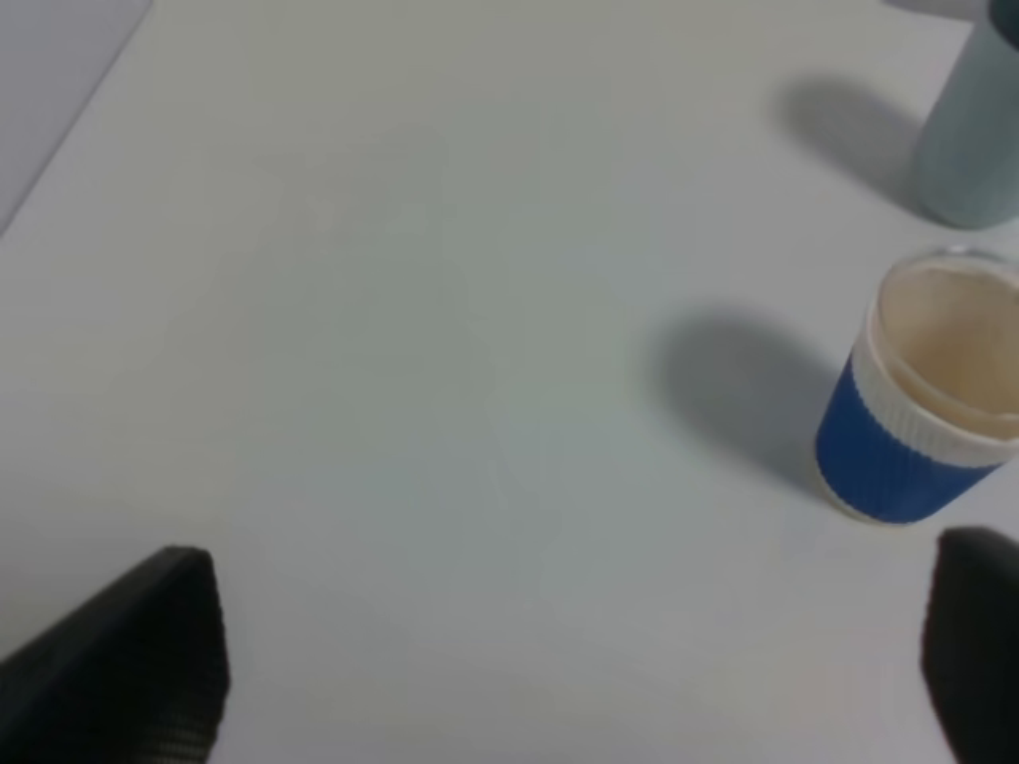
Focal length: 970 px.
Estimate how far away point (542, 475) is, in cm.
44.7
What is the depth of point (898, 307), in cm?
37.2
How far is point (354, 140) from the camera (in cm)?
57.7
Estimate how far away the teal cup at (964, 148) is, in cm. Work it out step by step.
True size ~ 9.8 cm
Endpoints: (964, 46), (964, 228)
Apparent size = 228 - 46 = 182 px
Distance = focal length * true size / apparent size = 970 * 9.8 / 182 = 52.2 cm
